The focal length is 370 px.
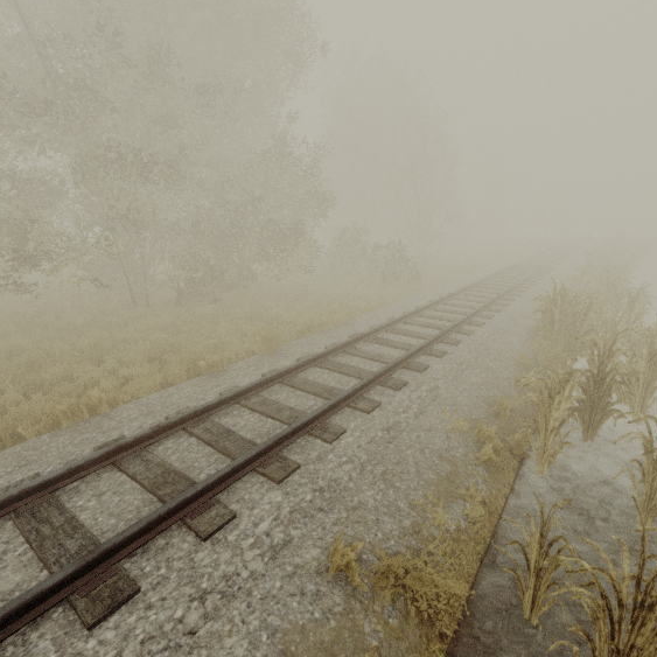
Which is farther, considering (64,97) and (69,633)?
(64,97)

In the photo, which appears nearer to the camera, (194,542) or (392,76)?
(194,542)

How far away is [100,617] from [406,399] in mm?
4733

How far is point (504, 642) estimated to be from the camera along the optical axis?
139 inches

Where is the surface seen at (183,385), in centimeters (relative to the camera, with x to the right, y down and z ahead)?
(-283, 111, 754)

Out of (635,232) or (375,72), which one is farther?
(635,232)

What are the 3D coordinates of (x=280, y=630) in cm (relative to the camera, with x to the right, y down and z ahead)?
(-38, 242, 314)

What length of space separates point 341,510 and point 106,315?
11.7 m

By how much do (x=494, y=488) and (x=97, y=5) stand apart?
19.5 meters

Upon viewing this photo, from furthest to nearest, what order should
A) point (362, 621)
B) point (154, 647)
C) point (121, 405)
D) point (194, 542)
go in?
point (121, 405) > point (194, 542) > point (362, 621) > point (154, 647)

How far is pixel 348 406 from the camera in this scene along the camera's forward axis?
20.5ft

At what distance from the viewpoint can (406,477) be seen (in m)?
4.79

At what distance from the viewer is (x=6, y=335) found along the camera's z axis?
1213 centimetres

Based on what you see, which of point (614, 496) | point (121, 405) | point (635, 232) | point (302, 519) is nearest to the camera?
point (302, 519)

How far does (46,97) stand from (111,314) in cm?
668

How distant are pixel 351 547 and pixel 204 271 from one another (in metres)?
13.9

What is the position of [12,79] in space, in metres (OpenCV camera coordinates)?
(-8.13, -6.42, 9.71)

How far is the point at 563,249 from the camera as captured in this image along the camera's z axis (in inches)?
1316

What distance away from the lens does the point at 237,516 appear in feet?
13.4

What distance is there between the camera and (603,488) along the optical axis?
5399 mm

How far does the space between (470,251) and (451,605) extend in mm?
33184

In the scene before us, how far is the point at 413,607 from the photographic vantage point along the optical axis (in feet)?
10.9

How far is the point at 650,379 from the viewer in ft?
21.7
